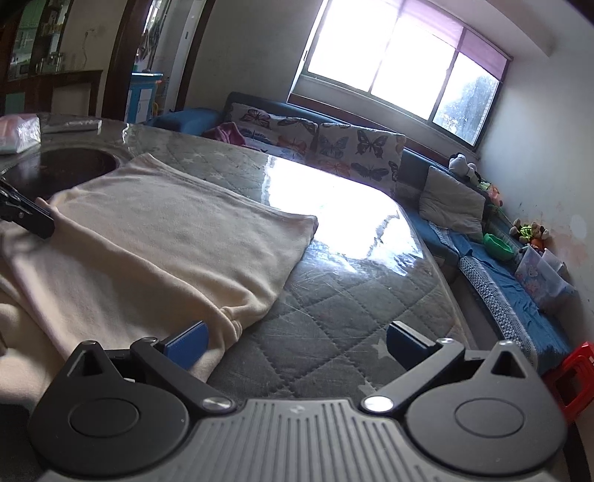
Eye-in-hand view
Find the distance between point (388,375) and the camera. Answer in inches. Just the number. 7.7
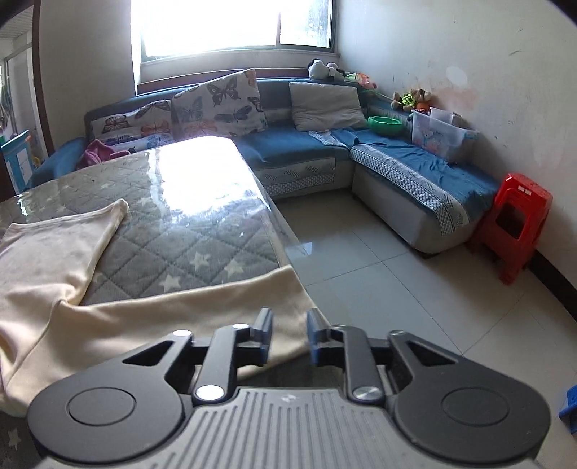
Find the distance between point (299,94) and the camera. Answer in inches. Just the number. 72.6
